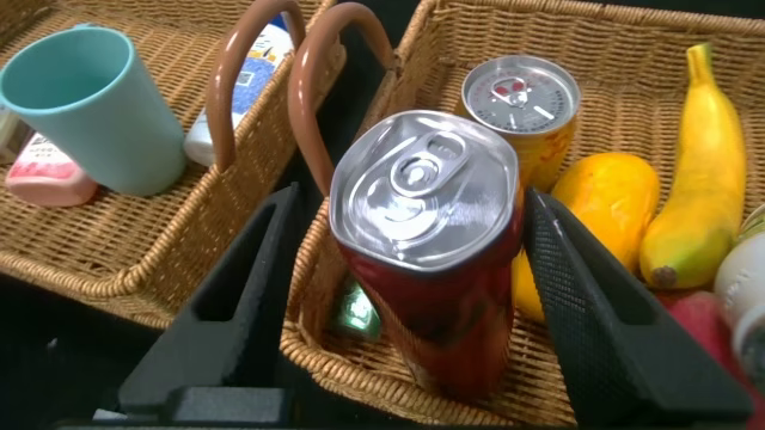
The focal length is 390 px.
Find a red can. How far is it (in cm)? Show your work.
Position in the image: (426, 202)
Edges: (339, 246), (512, 259)
Size in the image = √((512 − 339)² + (259 − 246)²) = 173 px
Physical size ≈ 4.7 cm
Depth = focal length × physical size / size in the image = 390 × 4.7 / 173 = 10.6 cm
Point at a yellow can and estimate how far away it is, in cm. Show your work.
Position in the image: (521, 94)
Edges: (461, 94), (573, 137)
Size in the image = √((573 − 461)² + (137 − 94)²) = 120 px
Physical size ≈ 6.1 cm
Depth = focal length × physical size / size in the image = 390 × 6.1 / 120 = 19.8 cm
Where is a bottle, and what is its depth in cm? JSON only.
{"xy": [271, 47], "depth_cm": 33.3}
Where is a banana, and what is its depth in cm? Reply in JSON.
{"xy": [689, 238], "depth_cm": 17.8}
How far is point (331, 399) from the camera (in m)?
0.22
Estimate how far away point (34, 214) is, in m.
0.30
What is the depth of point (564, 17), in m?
0.30
